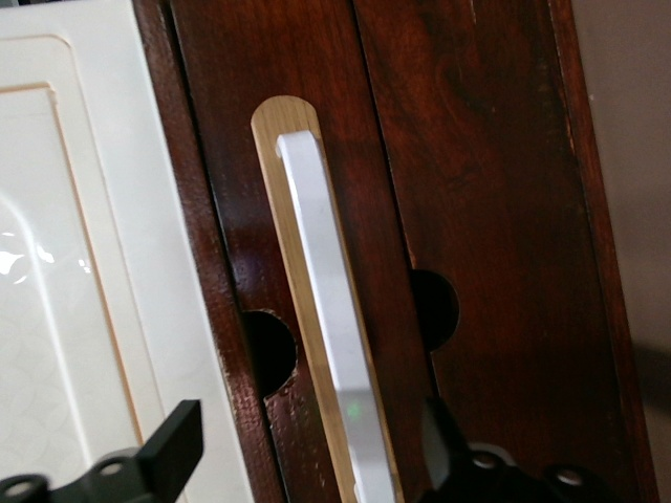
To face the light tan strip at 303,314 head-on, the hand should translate 0.003m to the left and 0.024m up.
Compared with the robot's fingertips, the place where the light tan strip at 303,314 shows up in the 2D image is higher.
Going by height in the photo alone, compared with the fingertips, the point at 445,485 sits lower.
